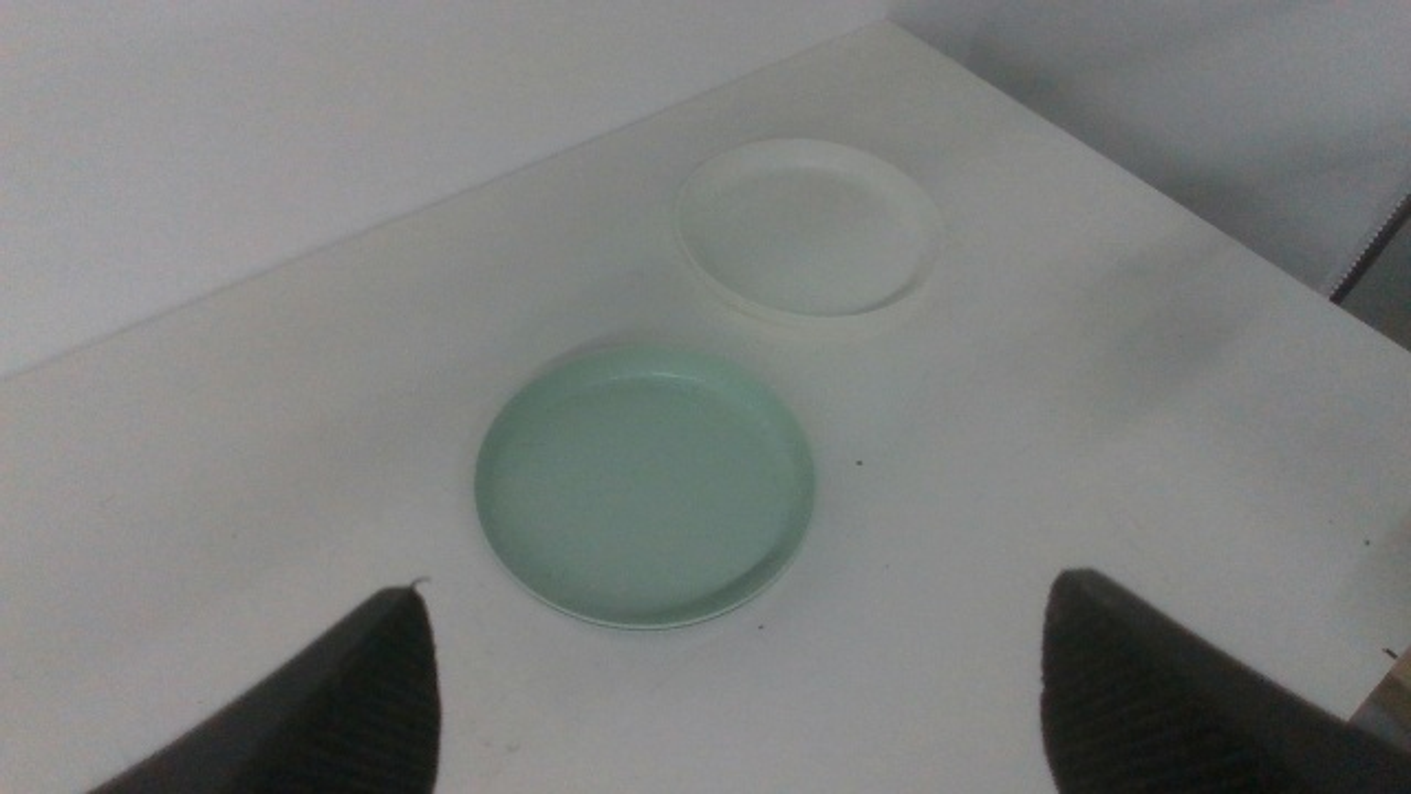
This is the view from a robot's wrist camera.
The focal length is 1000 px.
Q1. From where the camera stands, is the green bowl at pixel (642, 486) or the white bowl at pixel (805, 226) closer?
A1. The green bowl is closer.

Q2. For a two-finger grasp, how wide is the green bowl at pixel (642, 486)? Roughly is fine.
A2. That'd be about 18 cm.

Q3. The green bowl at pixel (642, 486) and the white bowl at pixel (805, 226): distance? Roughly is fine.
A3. approx 25 cm

